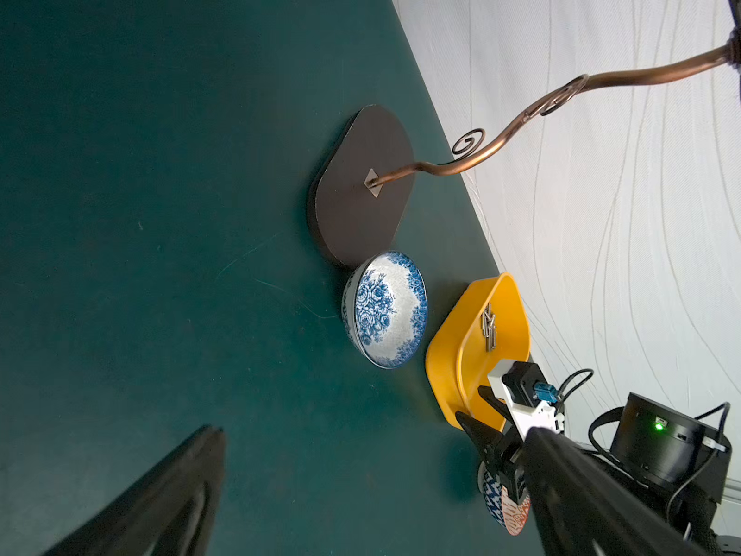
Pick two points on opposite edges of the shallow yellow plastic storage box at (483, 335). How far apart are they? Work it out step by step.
Physical size ~ 23.3 cm
Edges: (451, 424), (506, 273)
Apparent size = sqrt((506 - 451)**2 + (424 - 273)**2) = 161 px
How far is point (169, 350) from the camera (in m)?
0.229
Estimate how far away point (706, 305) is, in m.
0.502
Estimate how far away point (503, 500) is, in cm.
45.3
